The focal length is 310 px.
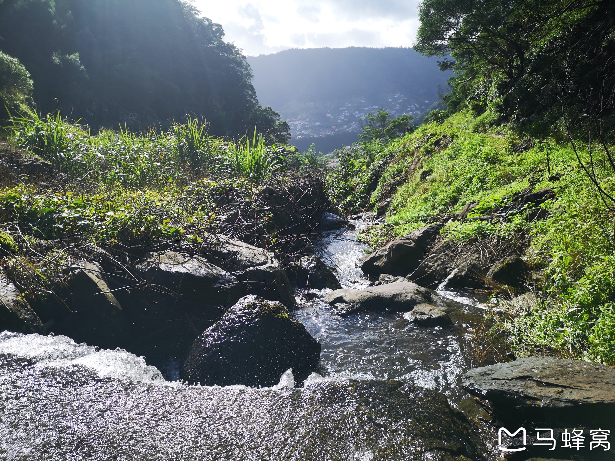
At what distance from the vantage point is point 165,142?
8.68 metres

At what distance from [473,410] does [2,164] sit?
8.55m

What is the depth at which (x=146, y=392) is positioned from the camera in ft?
8.94

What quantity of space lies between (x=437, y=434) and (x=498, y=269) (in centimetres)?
348

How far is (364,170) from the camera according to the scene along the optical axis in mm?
16484

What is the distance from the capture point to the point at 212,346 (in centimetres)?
347

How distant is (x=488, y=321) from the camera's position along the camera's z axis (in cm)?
431

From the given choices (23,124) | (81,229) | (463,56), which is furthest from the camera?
(463,56)

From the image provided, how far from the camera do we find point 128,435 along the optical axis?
226 centimetres

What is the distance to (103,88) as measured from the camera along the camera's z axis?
32750 millimetres

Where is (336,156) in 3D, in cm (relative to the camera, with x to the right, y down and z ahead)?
(174, -439, 1873)

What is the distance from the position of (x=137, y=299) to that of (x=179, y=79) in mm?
44510

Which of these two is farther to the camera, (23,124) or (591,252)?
(23,124)

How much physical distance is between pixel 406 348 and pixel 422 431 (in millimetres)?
1625

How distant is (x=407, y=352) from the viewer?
3.85 meters

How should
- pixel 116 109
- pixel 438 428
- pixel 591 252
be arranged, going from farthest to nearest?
pixel 116 109 > pixel 591 252 > pixel 438 428

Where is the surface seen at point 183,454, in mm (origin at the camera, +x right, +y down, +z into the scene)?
(-835, 1508, 2117)

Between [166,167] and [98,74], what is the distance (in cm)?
3459

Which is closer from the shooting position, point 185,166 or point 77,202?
point 77,202

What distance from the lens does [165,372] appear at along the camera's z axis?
138 inches

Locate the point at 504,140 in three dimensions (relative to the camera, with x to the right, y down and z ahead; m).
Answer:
(5.92, -2.69, 9.43)

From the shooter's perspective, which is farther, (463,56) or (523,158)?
(463,56)

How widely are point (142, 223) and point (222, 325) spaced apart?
90.6 inches
